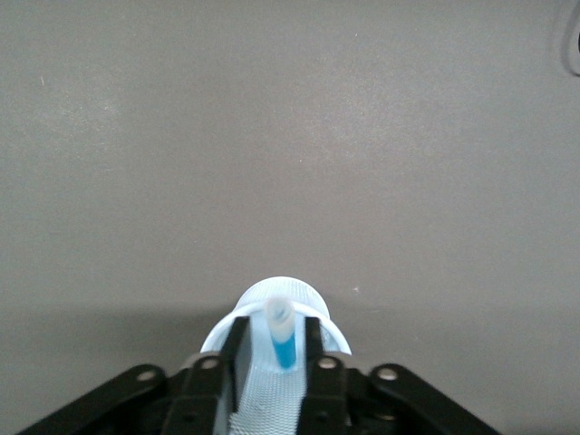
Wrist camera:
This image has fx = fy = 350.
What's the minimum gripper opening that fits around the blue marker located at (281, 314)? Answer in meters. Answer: 0.014 meters
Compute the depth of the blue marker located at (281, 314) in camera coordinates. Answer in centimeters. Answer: 20.3 centimeters
